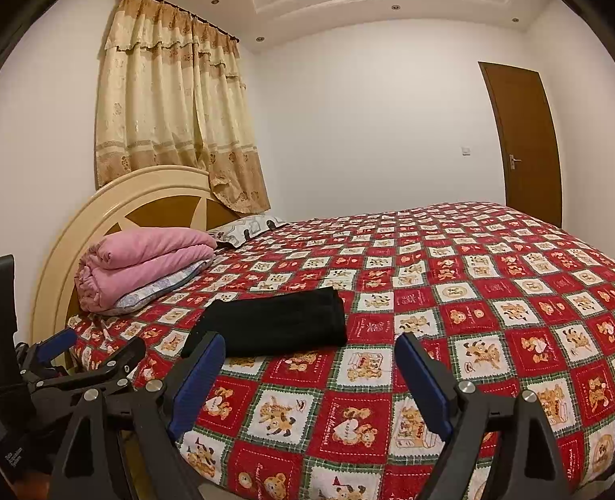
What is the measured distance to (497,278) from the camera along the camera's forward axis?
425mm

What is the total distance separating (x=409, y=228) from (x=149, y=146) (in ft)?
4.71

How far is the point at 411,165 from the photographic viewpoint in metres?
2.19

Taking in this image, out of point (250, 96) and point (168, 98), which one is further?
point (250, 96)

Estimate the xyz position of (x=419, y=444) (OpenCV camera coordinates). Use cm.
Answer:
(11.7, 19.7, 17.5)

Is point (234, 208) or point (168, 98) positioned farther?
point (234, 208)

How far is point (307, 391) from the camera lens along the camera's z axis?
28.2 centimetres

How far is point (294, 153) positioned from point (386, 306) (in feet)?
7.62

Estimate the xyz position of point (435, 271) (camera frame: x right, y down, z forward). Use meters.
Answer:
(0.311, 0.048, 0.538)

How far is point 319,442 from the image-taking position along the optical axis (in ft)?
0.69

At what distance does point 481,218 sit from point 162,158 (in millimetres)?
1756

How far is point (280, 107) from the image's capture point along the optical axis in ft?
7.71

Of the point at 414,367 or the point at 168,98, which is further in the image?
the point at 168,98

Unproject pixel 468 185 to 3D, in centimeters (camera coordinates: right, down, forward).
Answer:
(162.8, -69.0, 205.5)

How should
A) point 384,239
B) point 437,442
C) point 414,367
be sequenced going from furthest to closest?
point 384,239 → point 437,442 → point 414,367

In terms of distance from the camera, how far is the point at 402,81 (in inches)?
76.66

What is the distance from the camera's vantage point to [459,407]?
6.3cm

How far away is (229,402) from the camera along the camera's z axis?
0.935ft

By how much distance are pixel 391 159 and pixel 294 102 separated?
118.5 cm

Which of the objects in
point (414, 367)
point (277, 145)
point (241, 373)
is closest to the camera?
point (414, 367)

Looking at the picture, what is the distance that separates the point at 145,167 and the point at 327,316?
1.28 meters

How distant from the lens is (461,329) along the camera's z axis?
0.31 m

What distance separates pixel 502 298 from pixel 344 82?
100.00 inches
